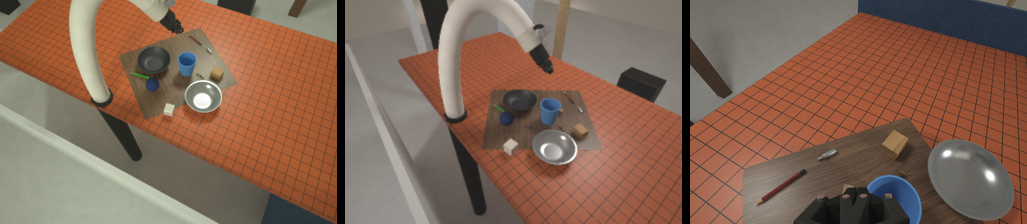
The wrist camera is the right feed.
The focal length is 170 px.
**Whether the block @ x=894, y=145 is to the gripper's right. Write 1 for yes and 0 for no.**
1

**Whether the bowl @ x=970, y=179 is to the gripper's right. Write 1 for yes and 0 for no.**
1

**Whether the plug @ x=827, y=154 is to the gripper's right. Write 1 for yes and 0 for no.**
0

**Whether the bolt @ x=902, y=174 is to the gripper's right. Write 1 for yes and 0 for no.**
1

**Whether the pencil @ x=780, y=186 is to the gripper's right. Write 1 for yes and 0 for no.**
0

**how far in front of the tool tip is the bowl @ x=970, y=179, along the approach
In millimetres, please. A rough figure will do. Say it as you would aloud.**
Two hundred two millimetres.

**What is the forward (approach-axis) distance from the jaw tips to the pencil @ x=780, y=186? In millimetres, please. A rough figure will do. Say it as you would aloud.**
One hundred seventy-one millimetres.

